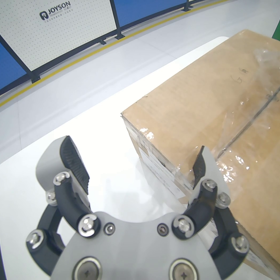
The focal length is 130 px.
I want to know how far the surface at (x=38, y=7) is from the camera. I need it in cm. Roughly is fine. Looks like 129cm.
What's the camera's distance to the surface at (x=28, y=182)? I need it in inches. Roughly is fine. Depth: 13in.
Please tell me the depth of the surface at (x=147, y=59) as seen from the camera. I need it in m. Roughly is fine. Roughly 1.61m.
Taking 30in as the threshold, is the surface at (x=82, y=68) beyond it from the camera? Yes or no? yes
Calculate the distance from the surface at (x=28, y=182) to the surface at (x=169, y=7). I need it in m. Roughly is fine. Straight line: 3.13m.
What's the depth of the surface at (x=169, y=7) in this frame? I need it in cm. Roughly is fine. 208cm, roughly.
